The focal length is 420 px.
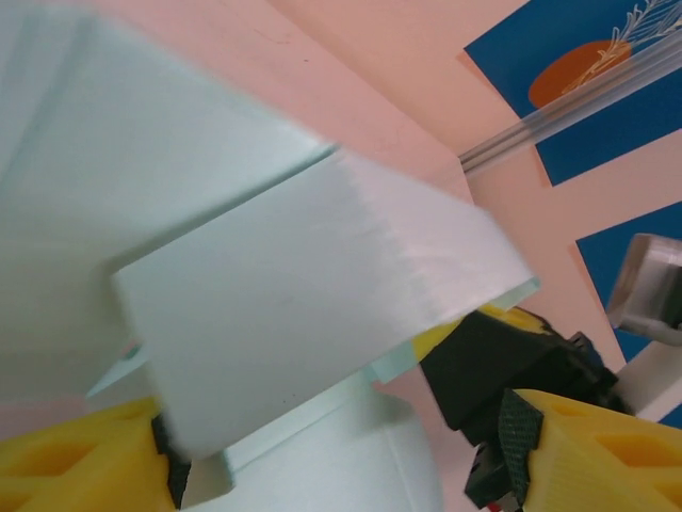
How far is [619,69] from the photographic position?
0.71 m

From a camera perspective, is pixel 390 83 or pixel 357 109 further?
pixel 390 83

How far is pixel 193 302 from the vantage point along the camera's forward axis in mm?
77

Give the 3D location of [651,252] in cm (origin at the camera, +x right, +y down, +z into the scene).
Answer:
(12.2, -0.1, 16.3)

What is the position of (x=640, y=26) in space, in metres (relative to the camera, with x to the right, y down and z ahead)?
(0.458, -0.350, 0.636)

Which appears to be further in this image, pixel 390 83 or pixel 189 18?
pixel 390 83

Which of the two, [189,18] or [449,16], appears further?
[449,16]

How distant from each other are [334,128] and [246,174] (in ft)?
1.40

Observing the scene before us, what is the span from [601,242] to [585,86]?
27.8 centimetres

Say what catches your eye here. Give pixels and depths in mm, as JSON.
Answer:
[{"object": "paper box", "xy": [298, 309], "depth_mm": 76}]

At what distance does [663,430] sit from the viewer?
0.228ft

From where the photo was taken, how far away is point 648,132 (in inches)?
27.29

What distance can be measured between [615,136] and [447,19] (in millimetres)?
387

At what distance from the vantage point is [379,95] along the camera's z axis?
2.100ft

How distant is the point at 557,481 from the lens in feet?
0.23

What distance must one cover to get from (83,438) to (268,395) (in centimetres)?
3.3

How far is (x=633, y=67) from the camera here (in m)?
0.70

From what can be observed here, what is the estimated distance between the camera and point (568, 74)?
2.310ft
